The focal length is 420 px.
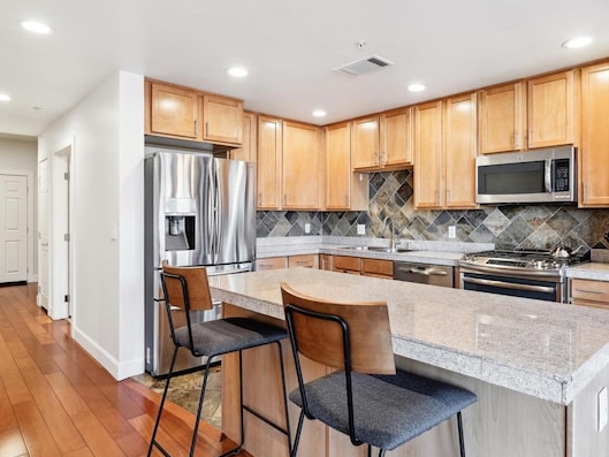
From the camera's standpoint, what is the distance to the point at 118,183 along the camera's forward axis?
3330 millimetres

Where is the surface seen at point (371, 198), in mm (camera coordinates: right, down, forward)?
(795, -355, 4952)

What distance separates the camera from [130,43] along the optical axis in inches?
108

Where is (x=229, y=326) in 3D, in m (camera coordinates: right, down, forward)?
(-0.36, 0.47, 2.04)

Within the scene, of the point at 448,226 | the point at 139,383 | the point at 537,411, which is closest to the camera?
the point at 537,411

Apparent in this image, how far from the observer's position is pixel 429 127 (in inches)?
156

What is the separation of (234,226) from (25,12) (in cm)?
201

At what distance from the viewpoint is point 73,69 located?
3.28 meters

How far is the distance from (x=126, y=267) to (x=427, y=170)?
2781mm

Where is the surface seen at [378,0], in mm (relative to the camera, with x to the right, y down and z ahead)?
(382, -1177, 2153)

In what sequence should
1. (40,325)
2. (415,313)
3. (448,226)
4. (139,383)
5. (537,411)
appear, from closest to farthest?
1. (537,411)
2. (415,313)
3. (139,383)
4. (448,226)
5. (40,325)

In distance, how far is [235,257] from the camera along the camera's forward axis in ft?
12.1

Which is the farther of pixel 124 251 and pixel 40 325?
pixel 40 325

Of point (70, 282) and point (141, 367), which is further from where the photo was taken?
point (70, 282)

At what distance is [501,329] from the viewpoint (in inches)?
48.0

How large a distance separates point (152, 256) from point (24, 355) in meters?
1.77

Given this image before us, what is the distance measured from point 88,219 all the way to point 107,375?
1439mm

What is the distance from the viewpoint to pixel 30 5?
2288 mm

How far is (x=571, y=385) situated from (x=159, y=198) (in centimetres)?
298

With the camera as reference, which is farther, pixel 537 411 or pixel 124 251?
pixel 124 251

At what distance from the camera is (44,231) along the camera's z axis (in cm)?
572

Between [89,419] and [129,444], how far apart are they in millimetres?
479

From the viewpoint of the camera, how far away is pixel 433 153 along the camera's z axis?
393 centimetres
